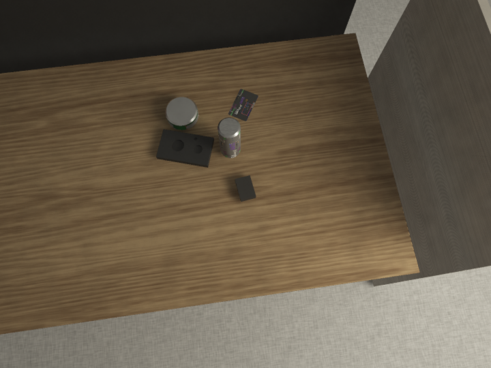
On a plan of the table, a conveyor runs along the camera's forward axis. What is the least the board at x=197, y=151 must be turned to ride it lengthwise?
approx. 82 deg
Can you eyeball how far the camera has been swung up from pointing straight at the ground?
approx. 18 deg
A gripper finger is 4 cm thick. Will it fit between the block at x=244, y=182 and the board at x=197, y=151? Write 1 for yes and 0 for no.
1
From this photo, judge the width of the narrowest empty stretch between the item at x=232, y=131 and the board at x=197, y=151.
approx. 2 cm
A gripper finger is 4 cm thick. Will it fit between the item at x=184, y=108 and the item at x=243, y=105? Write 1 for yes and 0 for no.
1
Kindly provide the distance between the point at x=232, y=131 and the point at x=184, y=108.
approx. 20 cm
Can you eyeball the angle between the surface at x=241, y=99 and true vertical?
approx. 90 deg
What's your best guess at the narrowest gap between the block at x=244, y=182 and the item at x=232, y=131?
approx. 6 cm
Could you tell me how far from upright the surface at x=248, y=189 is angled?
approx. 90 deg
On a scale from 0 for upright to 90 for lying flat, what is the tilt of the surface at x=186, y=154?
approx. 90 deg
